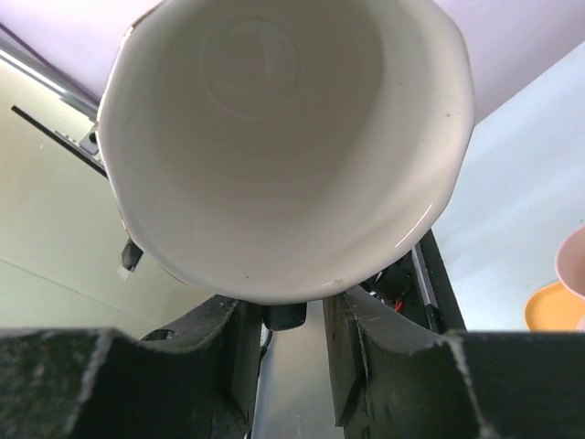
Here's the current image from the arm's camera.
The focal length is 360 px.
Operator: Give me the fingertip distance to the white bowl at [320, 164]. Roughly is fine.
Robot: My estimate: 0.04m.
